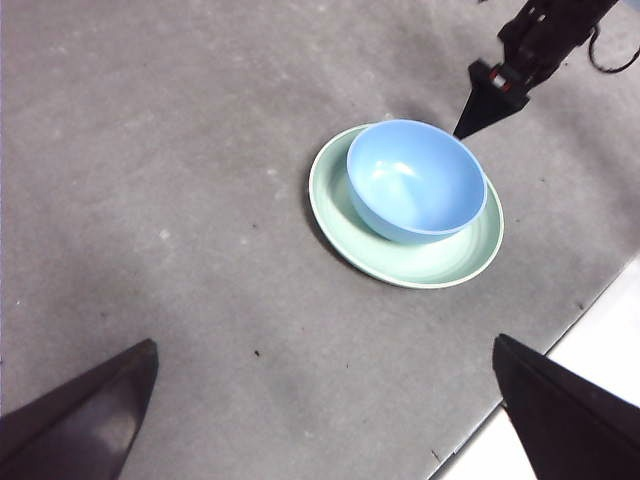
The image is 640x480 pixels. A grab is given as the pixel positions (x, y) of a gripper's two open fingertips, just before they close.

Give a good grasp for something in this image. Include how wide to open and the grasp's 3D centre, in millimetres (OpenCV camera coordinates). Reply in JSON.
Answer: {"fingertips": [[327, 153], [380, 179]], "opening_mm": 59, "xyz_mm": [27, -74, 454]}

